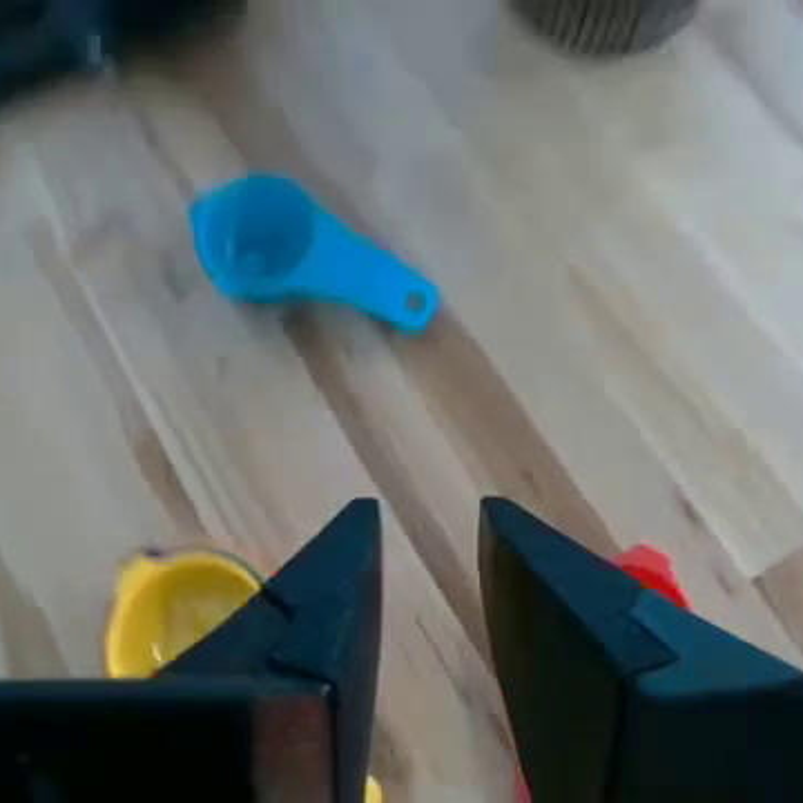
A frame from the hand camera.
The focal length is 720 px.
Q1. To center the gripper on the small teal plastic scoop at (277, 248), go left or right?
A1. Left.

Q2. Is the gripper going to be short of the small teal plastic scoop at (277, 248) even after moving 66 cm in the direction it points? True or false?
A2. false

